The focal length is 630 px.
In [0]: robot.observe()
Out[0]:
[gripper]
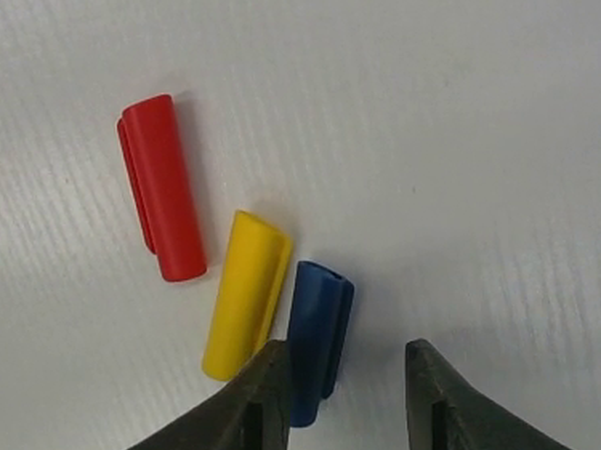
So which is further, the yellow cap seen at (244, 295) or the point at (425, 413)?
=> yellow cap seen at (244, 295)
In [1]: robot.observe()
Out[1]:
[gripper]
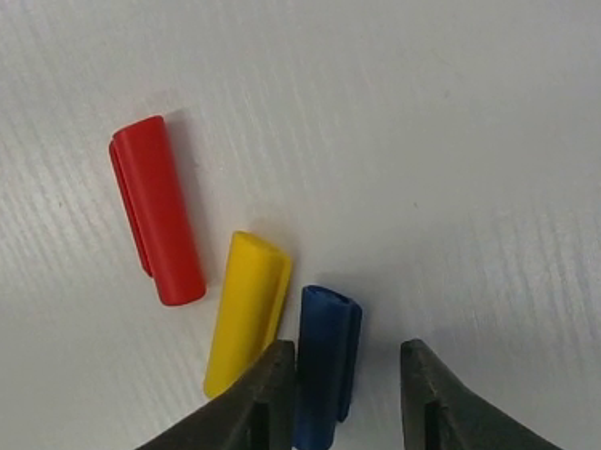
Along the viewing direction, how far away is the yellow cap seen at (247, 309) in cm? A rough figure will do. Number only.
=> 15
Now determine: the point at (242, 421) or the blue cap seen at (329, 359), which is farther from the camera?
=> blue cap seen at (329, 359)
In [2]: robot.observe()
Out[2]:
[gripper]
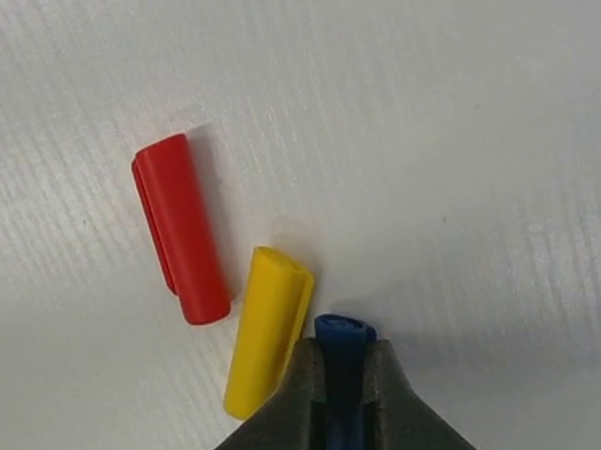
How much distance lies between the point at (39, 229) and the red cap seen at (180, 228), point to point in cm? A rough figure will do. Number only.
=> 4
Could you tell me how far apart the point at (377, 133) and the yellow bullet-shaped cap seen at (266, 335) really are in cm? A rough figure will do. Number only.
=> 5
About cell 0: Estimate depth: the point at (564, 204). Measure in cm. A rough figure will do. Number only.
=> 15
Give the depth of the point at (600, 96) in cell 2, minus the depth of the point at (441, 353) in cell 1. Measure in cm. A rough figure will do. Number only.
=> -2
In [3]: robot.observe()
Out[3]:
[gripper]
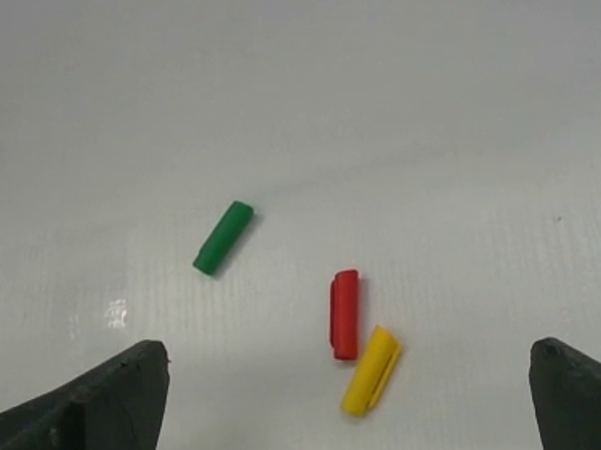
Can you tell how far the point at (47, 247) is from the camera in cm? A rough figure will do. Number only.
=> 38
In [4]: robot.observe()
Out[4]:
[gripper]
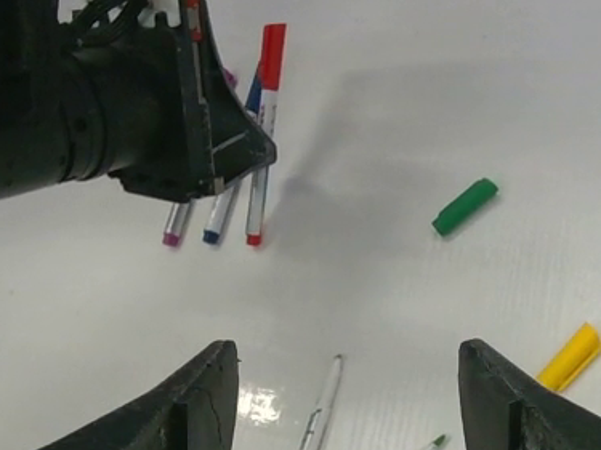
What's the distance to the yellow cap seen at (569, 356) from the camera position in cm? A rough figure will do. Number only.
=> 30
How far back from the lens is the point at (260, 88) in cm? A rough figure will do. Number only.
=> 46
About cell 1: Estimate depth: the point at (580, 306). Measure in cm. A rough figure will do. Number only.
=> 15
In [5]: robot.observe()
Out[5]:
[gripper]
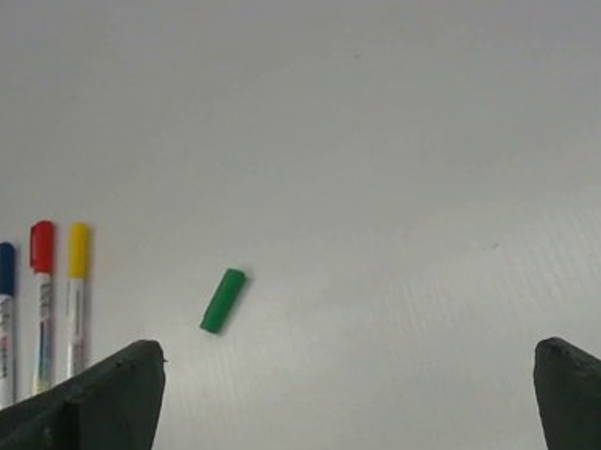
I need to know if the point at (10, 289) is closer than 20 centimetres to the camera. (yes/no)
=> no
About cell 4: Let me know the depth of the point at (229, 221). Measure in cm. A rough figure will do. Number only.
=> 44
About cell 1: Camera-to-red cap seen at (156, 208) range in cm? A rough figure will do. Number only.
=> 14
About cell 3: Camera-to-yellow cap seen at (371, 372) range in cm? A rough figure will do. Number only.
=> 28
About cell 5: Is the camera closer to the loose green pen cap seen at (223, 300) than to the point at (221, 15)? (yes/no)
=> yes
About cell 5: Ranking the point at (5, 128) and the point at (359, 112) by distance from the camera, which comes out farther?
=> point at (5, 128)
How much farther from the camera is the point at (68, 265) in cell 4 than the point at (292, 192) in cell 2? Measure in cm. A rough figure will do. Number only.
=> 35
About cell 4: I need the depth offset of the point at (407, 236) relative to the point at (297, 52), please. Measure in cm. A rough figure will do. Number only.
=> -10
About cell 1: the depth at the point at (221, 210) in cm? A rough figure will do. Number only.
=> 15
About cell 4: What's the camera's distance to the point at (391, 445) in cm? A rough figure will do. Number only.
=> 33
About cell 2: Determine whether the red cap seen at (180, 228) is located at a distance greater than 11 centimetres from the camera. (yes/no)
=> yes
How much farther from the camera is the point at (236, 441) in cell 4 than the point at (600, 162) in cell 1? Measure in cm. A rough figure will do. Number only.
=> 23
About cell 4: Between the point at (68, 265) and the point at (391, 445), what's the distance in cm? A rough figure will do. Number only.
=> 29
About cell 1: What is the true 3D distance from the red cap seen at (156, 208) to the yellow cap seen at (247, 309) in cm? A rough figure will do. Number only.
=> 3
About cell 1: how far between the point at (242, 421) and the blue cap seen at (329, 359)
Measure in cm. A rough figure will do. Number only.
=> 5
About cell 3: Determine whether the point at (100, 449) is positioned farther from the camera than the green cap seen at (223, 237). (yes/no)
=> no
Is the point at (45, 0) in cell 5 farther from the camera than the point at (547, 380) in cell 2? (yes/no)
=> yes
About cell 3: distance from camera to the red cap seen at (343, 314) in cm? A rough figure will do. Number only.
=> 29
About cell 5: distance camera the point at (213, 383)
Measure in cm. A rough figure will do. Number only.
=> 37
